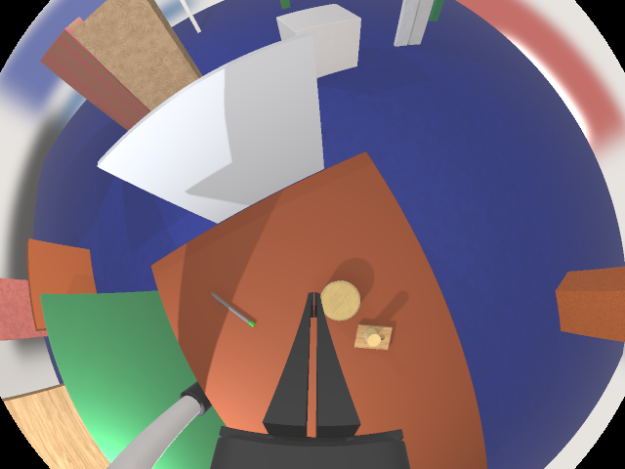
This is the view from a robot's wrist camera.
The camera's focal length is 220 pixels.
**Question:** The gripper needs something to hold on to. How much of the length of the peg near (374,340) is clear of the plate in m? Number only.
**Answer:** 0.05

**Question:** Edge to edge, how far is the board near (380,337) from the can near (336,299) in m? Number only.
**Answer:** 0.03

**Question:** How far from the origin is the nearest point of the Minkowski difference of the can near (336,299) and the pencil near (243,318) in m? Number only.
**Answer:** 0.16

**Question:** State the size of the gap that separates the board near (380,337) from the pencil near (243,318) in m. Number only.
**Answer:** 0.23

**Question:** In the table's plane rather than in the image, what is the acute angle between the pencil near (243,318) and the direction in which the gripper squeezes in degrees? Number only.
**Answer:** 31

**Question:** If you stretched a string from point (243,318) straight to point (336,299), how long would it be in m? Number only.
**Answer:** 0.22

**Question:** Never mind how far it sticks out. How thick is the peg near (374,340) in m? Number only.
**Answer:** 0.03

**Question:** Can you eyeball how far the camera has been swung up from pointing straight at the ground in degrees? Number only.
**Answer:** 10

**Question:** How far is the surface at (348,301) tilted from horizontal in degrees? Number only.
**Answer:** 0

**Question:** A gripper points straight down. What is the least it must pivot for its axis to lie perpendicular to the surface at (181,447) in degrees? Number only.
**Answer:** 90

